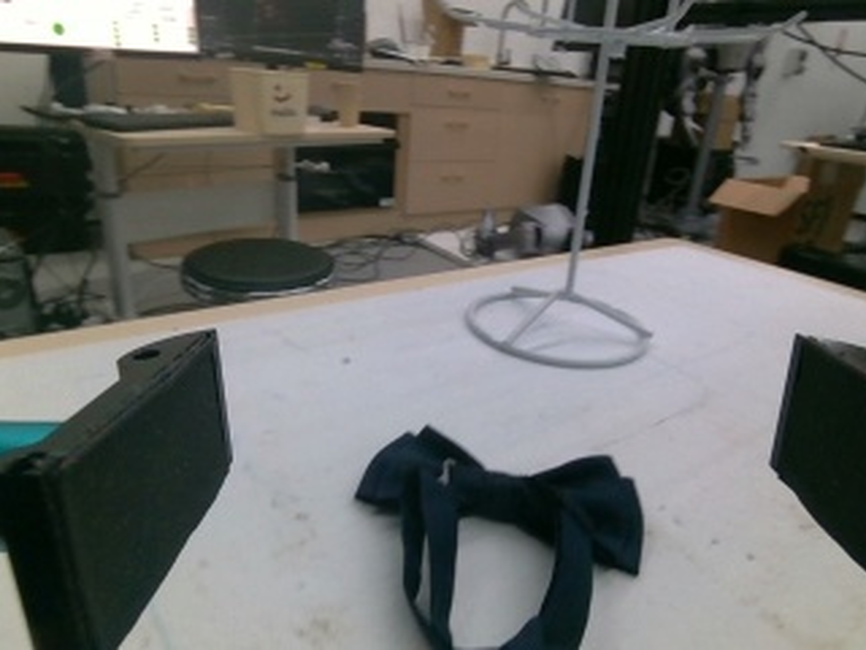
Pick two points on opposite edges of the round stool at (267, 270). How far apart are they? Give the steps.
Physical span ~ 29.1 cm
Endpoints: (182, 270), (331, 270)
Apparent span = 331 - 182 = 149 px
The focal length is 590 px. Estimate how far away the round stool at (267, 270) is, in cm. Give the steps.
Depth = focal length * physical span / apparent span = 590 * 29.1 / 149 = 115.2 cm
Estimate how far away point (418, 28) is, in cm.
287.1
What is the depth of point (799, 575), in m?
0.23
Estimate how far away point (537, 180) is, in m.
3.38
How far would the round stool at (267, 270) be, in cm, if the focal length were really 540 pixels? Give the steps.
Depth = focal length * physical span / apparent span = 540 * 29.1 / 149 = 105.5 cm
